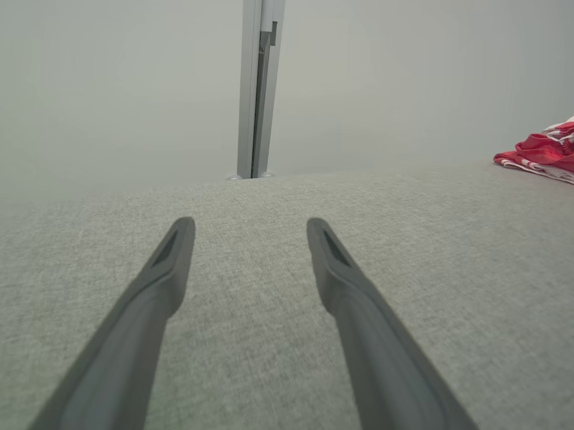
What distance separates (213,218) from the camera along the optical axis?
185 millimetres

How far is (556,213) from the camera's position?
0.236 metres

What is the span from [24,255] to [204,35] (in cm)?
41.8

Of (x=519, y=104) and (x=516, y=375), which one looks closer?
(x=516, y=375)

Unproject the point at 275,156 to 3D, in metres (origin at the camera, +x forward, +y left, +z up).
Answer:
(0.590, 0.023, 0.121)

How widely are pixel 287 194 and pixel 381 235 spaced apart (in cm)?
7.6

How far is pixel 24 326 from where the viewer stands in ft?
0.329

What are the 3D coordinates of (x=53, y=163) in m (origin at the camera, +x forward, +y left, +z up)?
(0.426, 0.371, 0.082)

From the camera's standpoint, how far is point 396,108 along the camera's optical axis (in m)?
0.644

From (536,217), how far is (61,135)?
57.7 centimetres

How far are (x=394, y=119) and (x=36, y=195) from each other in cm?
70.5

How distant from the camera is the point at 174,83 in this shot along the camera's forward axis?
44.3 cm

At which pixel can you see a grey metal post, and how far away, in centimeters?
(256,89), 52.0 centimeters

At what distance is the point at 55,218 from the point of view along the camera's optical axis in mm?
171

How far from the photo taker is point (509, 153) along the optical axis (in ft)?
1.280

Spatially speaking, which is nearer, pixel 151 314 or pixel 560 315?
pixel 151 314

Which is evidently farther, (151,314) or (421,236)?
(421,236)

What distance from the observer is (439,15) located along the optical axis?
0.570 meters
